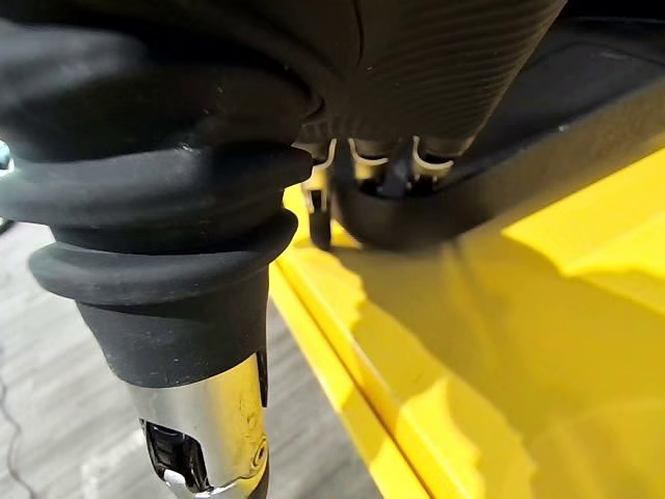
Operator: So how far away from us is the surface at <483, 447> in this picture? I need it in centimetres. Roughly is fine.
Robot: Around 11 cm.
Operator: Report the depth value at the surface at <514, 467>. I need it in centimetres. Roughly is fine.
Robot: About 10 cm.
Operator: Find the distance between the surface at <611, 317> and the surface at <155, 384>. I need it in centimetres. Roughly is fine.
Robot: My estimate is 16 cm.
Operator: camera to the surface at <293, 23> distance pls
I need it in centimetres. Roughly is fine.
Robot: Roughly 5 cm.
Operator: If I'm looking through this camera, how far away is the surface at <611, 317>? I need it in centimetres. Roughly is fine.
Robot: Looks like 13 cm.
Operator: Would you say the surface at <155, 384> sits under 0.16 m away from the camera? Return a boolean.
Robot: true
